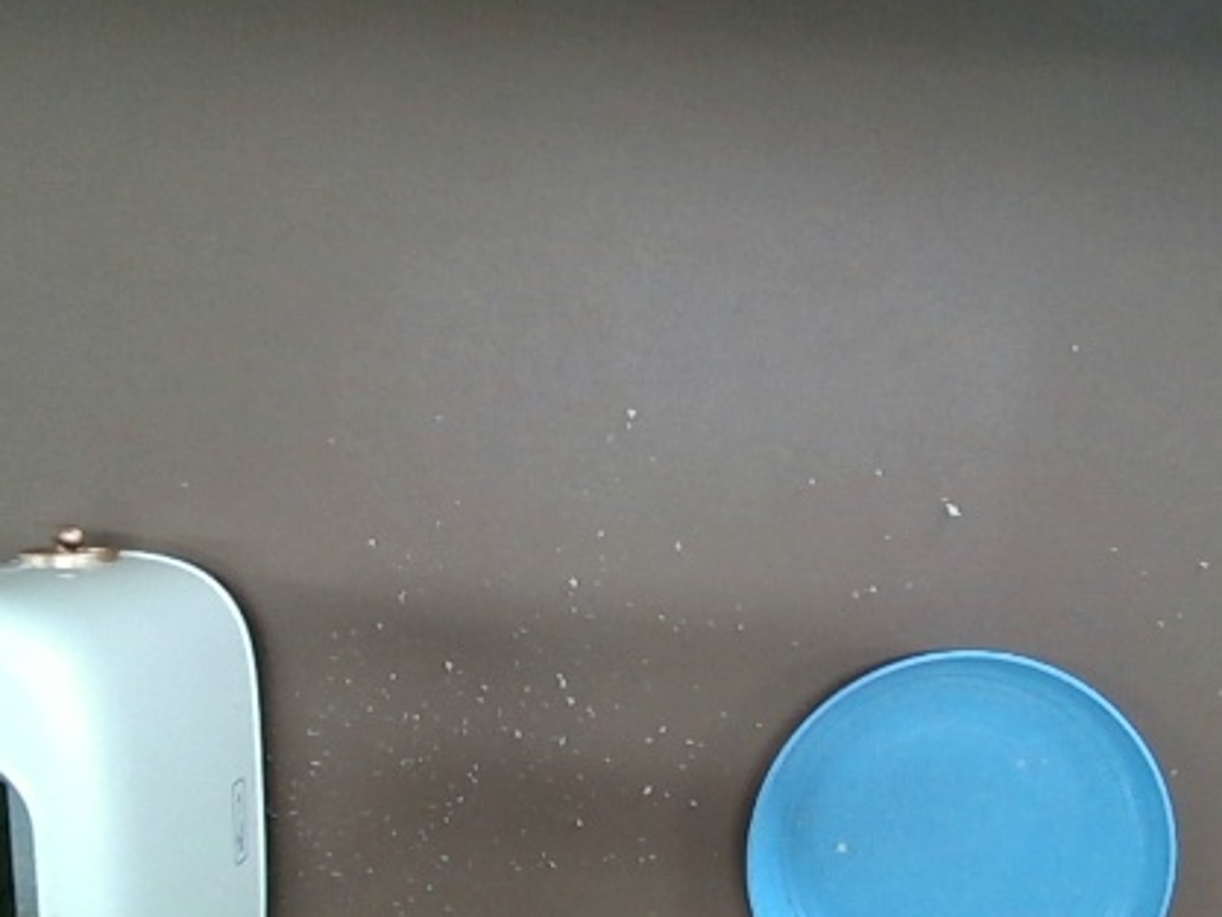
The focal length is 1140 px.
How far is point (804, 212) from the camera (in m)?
0.51
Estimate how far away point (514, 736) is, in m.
0.54
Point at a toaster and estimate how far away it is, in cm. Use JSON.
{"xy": [42, 716], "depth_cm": 37.1}
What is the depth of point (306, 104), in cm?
50.4
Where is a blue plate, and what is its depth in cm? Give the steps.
Position in the image: (959, 827)
Endpoints: (747, 863), (1174, 841)
Span in the image = √((1174 - 747)² + (863 - 841)²) = 428 px
True span ≈ 19.8 cm
Depth = focal length · true span / span in the image = 1140 · 19.8 / 428 = 52.7 cm
